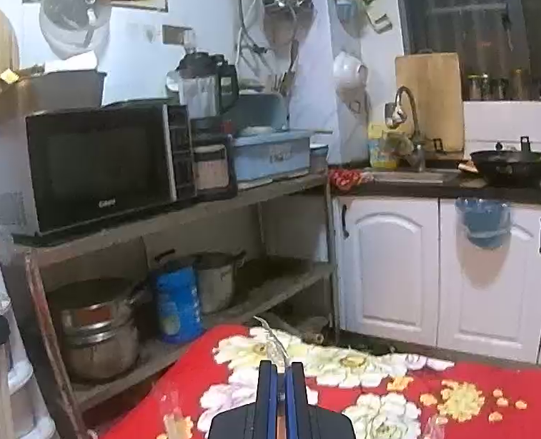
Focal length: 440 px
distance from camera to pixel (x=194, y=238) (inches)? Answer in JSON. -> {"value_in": 64}
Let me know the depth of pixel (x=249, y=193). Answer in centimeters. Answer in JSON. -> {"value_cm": 132}
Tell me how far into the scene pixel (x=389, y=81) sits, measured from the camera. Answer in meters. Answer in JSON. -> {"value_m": 2.00}
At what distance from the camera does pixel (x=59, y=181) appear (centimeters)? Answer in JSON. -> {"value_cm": 86}
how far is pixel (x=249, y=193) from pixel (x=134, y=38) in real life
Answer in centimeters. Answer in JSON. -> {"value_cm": 70}
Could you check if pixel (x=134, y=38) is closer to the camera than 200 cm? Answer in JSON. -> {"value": true}
